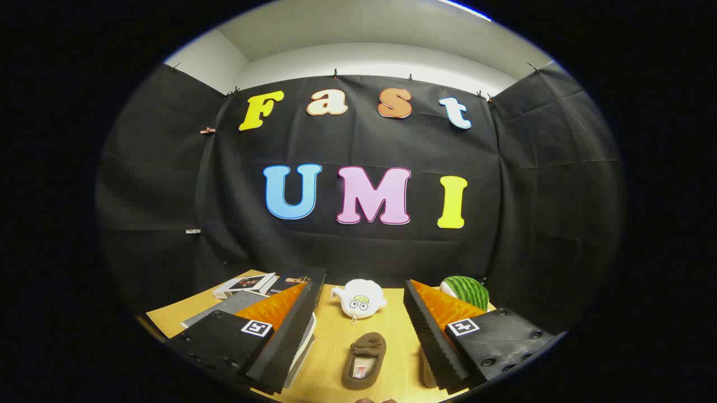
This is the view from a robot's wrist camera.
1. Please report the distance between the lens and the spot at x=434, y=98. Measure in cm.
About 87.5 centimeters.
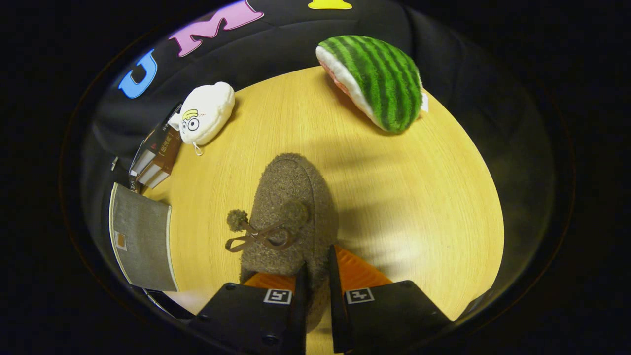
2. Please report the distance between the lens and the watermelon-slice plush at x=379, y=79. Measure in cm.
About 13.6 centimeters.
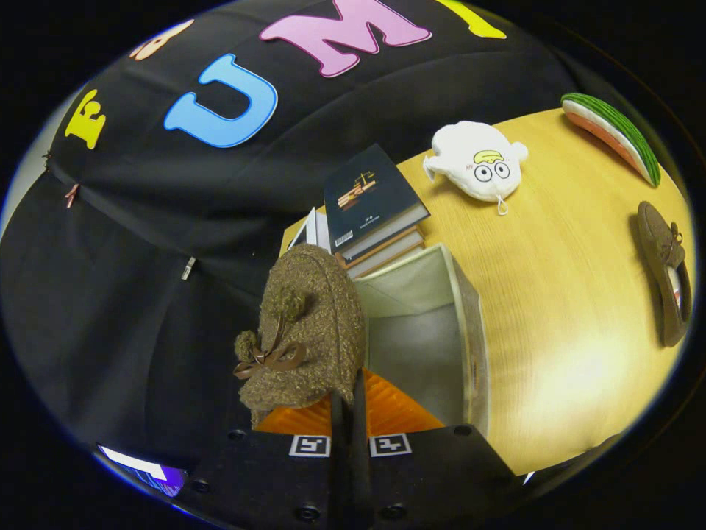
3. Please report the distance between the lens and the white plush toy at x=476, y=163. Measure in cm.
About 32.3 centimeters.
